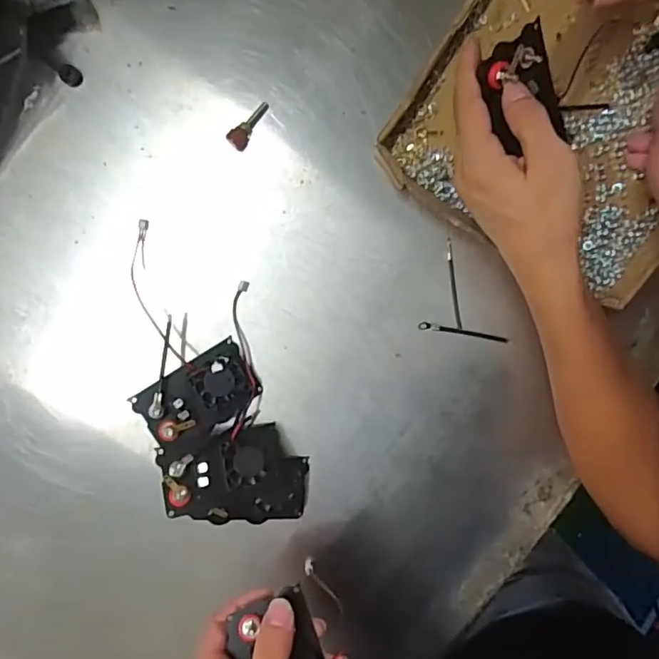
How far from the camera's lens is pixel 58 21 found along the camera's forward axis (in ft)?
1.285

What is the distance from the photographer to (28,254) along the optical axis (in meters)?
0.419

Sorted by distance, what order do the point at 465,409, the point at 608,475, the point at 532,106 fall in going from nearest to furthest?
the point at 532,106 → the point at 608,475 → the point at 465,409

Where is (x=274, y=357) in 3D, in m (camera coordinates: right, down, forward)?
(-0.045, 0.023, 0.437)

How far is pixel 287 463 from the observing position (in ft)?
1.469

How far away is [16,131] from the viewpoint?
39.6 cm

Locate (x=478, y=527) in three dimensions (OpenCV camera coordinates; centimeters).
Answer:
(12.7, 16.9, 45.8)

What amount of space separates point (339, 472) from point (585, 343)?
0.218 meters

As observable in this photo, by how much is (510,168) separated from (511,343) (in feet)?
0.533

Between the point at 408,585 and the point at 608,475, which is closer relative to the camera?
the point at 608,475

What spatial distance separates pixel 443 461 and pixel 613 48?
0.349 m

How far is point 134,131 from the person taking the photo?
0.409 m

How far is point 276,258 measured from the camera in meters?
0.432

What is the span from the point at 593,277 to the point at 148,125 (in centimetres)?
36.7

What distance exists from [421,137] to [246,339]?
0.690 feet

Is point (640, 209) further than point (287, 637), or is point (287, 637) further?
point (640, 209)

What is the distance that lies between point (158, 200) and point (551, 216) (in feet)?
0.940

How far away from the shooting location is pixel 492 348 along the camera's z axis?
1.445 feet

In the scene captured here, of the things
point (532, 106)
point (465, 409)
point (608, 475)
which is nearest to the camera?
point (532, 106)

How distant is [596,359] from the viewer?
0.364m

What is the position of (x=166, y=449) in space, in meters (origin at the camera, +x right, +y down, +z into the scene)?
(-0.127, 0.093, 0.417)

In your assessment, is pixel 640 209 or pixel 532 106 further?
pixel 640 209

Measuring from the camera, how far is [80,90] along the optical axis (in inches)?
15.80
